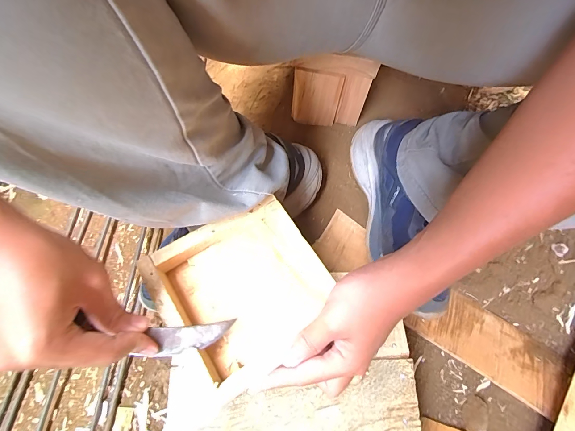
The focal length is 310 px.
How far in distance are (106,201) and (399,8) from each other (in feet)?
0.95

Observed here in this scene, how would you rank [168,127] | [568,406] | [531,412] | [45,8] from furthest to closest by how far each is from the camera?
[531,412]
[568,406]
[168,127]
[45,8]

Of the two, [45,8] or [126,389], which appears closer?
[45,8]

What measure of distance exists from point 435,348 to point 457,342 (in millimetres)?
29

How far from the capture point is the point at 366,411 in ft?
0.93

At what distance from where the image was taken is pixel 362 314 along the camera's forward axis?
0.753 ft

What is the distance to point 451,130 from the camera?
37.6 cm

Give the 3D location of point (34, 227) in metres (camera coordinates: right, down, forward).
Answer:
(-0.167, 0.008, 0.203)

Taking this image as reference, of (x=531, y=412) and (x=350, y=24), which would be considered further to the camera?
(x=531, y=412)

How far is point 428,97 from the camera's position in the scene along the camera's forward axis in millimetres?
583

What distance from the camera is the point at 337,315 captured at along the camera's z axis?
236 millimetres

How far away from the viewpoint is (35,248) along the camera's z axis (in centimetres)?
19.7

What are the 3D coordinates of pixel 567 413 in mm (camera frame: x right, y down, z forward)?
(325, 230, 358)

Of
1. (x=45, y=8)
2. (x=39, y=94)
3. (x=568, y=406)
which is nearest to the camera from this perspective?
(x=45, y=8)

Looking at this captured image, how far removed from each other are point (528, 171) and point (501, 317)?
0.37 metres

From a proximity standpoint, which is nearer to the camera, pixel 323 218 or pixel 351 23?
pixel 351 23

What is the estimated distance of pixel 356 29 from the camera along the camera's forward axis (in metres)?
0.30

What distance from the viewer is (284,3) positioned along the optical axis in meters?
0.23

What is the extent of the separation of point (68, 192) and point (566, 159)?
0.926ft

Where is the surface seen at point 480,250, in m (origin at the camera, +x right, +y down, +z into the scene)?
(0.129, 0.023, 0.206)

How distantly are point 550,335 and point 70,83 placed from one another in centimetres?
61.5

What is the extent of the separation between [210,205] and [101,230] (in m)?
0.35

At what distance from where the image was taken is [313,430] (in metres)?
0.28
